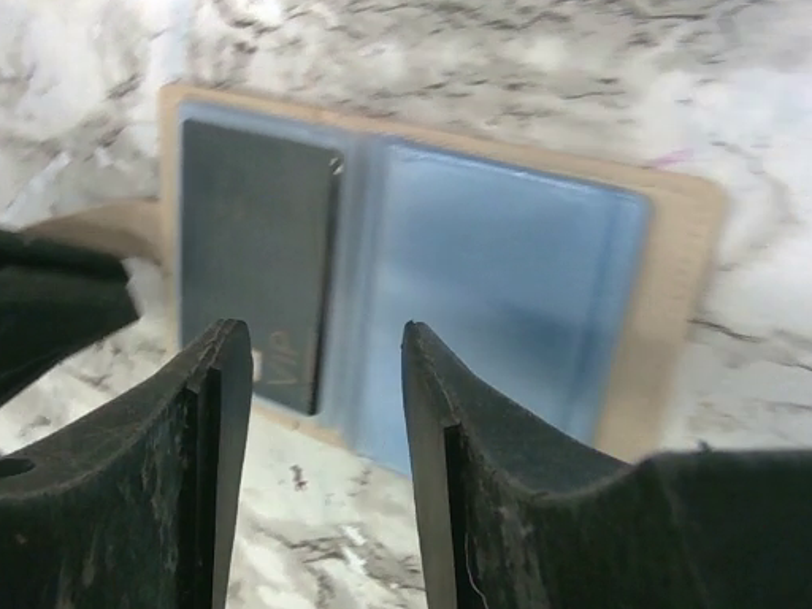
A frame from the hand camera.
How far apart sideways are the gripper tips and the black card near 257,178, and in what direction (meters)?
left 0.021

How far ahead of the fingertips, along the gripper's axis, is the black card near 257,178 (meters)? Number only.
0.066

